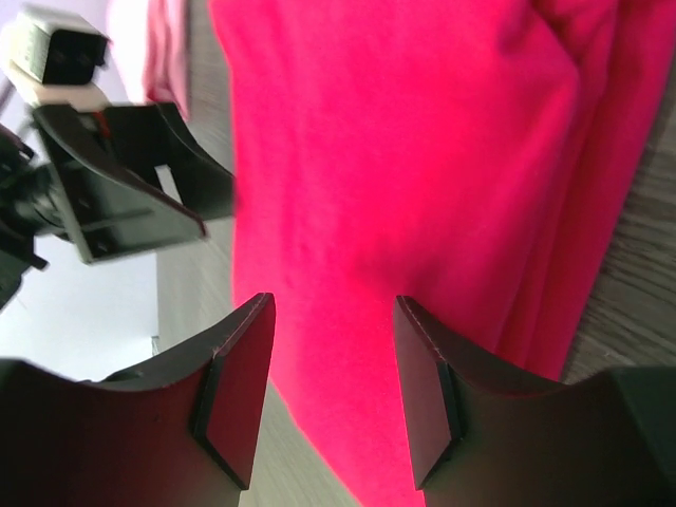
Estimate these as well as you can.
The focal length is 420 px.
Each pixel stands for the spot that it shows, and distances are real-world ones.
Between point <82, 286> and point <63, 486>, what's the distance?
=> approx. 33.6in
Is point <82, 286> out past 20in from the camera? Write 1 for yes and 0 for no.
=> 1
Estimate how far from the lens point <278, 455> is.
=> approx. 13.4in
distance from camera to point <274, 50>?
=> approx. 7.8in
What is the depth value of point <184, 466>?
=> approx. 2.7in
What's the depth of point <636, 221> in this frame?
=> approx. 4.2in
Point <424, 99> — depth?
=> approx. 5.2in
How far into the scene is point <63, 486>, counting from the camera?
=> approx. 1.6in
